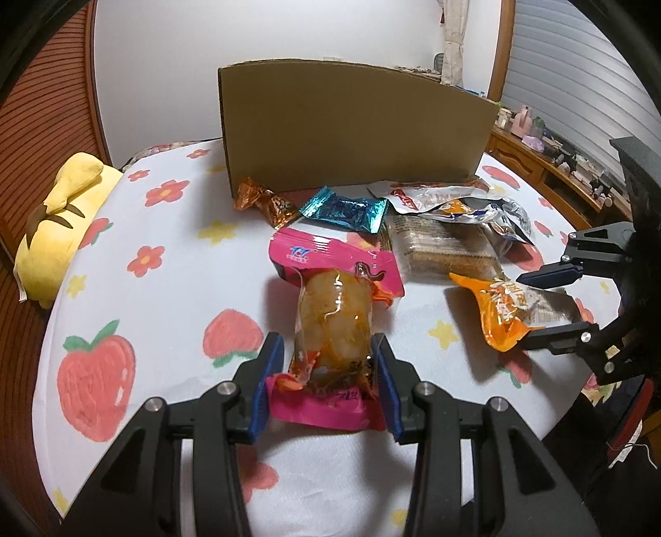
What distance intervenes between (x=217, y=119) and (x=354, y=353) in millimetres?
2152

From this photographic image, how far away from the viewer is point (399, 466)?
91 mm

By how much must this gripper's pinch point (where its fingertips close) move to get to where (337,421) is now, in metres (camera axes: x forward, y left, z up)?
(-0.032, -0.004, -0.030)

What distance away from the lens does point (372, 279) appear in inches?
5.19

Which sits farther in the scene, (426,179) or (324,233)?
(426,179)

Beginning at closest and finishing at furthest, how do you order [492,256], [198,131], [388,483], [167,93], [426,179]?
[388,483], [492,256], [426,179], [167,93], [198,131]

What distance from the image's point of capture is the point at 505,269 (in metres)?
0.188

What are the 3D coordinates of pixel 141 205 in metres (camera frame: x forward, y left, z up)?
(0.210, 0.201, 0.073)

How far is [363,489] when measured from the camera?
0.272 feet

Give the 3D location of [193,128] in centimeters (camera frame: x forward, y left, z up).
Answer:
(156.4, 106.9, 116.0)

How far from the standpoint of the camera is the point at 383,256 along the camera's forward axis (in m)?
0.145

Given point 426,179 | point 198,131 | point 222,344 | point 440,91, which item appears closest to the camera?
point 222,344

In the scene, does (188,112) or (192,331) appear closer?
(192,331)

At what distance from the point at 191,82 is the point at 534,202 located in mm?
2126

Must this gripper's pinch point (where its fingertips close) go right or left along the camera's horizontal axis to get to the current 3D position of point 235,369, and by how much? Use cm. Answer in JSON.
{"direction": "left", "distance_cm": 4.8}

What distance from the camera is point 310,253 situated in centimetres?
13.7

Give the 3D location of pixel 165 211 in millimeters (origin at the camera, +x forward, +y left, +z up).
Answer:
(204, 158, 61)

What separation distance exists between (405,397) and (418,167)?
0.255 metres

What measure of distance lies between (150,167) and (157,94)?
6.032 ft

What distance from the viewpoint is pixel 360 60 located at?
61.51 inches

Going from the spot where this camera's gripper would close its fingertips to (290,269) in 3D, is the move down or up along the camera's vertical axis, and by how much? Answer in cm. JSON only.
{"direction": "up", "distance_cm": 3.7}

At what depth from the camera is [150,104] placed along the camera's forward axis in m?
1.241

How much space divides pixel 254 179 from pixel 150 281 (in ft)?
0.409

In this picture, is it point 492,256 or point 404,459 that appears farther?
point 492,256

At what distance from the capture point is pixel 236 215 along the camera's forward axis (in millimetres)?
204

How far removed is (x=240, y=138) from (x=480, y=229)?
0.205 metres

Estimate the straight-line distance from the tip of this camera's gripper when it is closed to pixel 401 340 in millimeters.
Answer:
43
